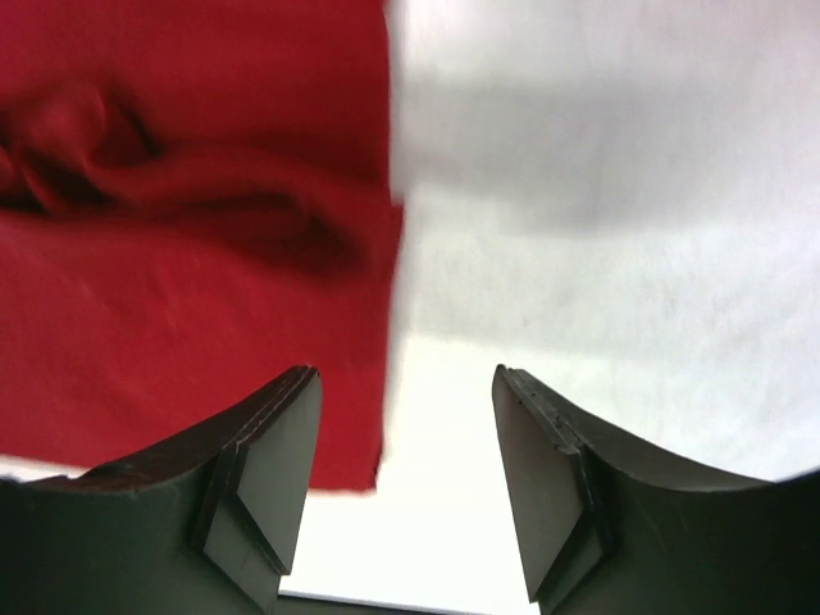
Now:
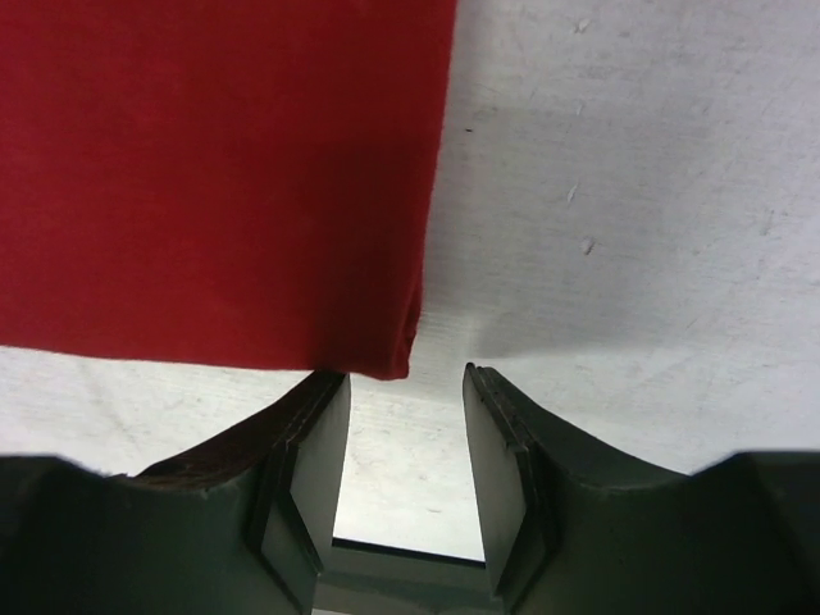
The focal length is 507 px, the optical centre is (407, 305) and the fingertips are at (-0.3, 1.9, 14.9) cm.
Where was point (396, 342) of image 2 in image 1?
[365, 470]
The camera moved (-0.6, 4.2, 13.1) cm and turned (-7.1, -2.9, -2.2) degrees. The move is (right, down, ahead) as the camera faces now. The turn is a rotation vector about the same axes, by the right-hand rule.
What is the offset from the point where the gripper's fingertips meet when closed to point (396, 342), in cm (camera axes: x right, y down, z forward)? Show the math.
Same point in image 1: (365, 470)
Lens distortion: small
Corrected for the turn = (365, 470) rotated by (7.1, 2.9, 2.2) degrees = (387, 401)
Parallax in y = 401 - 342 = 59 px
Pixels from centre = 401 - 305 = 96 px
Depth = (focal length · move down - pixels from centre · move ahead) / parallax = (507 · 4.2 - 96 · 13.1) / 59 = (2129.4 - 1257.6) / 59 = 871.8 / 59 = 14.8 cm
Right of the camera = (x - centre x) · depth / focal length = (396 - 407) · 14.8 / 507 = -0.3 cm
Down from the camera = (y - centre y) · depth / focal length = (342 - 305) · 14.8 / 507 = 1.1 cm
Offset = (right, down, depth) - fingertips = (-0.3, 1.1, 14.8) - (-0.3, 1.9, 14.9) = (0.0, -0.8, -0.1) cm
Between the fingers? yes
